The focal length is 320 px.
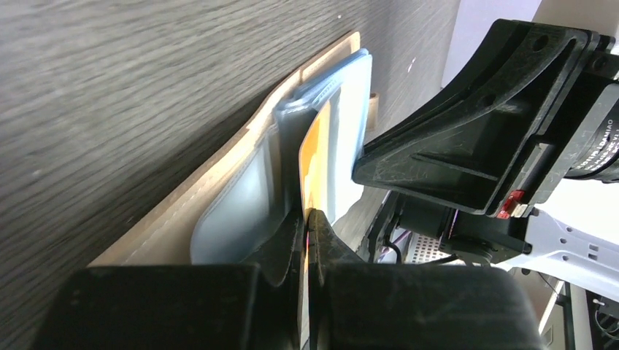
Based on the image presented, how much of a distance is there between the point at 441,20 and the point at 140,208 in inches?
16.51

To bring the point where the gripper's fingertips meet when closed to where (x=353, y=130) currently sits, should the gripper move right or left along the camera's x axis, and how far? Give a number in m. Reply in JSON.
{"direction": "right", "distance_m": 0.027}

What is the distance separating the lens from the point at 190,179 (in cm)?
9.0

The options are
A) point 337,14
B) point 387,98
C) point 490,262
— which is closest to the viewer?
point 337,14

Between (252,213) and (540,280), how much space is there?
1099 millimetres

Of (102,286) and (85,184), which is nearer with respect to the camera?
(102,286)

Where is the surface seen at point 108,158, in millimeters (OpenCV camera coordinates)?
(-44, -4, 68)

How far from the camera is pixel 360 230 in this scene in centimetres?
31.1

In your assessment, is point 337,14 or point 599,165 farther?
point 599,165

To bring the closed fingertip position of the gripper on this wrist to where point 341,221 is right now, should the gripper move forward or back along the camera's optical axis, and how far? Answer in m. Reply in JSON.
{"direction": "forward", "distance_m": 0.094}

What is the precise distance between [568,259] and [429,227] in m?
0.14

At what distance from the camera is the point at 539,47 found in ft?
0.49

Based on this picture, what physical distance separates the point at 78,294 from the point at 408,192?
177mm

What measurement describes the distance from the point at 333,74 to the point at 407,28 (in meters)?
0.16

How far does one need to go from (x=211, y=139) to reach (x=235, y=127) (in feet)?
0.04

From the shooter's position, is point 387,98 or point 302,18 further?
point 387,98

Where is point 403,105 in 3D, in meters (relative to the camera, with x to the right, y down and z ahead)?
(0.098, -0.074, 0.328)

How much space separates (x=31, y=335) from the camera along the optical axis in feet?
0.21

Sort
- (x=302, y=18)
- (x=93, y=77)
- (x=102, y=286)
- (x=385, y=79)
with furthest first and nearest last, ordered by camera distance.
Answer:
(x=385, y=79)
(x=302, y=18)
(x=93, y=77)
(x=102, y=286)

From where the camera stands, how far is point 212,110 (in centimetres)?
9.1

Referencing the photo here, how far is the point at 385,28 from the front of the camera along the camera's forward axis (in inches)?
8.19

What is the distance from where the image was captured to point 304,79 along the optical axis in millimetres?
129

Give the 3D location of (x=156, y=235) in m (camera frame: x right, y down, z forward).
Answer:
(-0.040, 0.015, 0.082)

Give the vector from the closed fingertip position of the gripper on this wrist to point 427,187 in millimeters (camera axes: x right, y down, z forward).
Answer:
(74, -12, 41)

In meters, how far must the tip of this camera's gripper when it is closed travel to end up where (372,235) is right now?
0.23

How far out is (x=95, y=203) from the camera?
0.07 m

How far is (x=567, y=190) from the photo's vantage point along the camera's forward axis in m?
0.58
